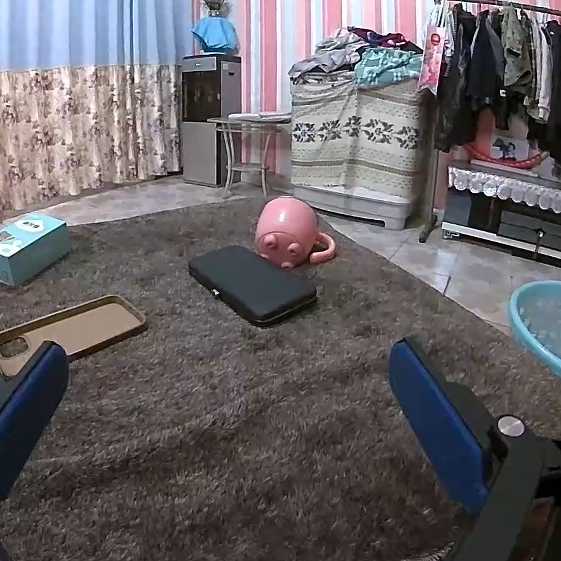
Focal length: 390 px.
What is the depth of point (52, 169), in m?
2.501
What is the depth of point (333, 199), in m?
2.252
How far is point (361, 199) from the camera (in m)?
2.146
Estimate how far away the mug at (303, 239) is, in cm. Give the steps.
Physical span ≈ 11.1 cm
Edge pixels: (258, 217), (336, 256)
Span in the image = √((336 − 258)² + (256 − 217)²) = 87 px
Depth = focal length × physical span / span in the image = 390 × 11.1 / 87 = 49.8 cm
